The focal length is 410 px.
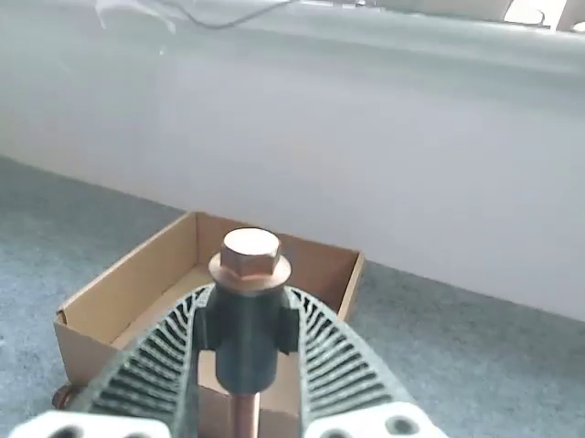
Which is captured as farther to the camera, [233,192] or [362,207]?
[233,192]

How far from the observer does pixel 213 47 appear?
46.9 centimetres

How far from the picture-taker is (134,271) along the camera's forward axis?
0.36 m

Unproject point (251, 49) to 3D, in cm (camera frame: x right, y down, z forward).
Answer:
(-3.7, -17.8, 45.5)

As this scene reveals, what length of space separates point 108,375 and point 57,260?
0.42 meters

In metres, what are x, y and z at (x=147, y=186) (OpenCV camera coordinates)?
(-0.193, -0.036, 0.584)

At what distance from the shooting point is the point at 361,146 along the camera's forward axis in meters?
0.45

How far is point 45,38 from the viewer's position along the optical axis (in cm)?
55.2

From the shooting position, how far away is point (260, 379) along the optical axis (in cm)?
12.1

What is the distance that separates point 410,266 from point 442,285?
0.130ft

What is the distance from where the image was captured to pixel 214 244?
1.467 ft

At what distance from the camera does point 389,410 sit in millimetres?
77

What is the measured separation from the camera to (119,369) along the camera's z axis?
3.49 inches

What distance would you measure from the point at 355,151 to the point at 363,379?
0.39 metres

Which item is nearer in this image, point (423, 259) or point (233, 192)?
point (423, 259)

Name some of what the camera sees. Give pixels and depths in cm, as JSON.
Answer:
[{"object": "black sleeve", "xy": [245, 351], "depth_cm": 11.5}]

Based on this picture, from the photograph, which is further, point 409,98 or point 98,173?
point 98,173

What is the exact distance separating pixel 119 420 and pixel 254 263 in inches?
1.85
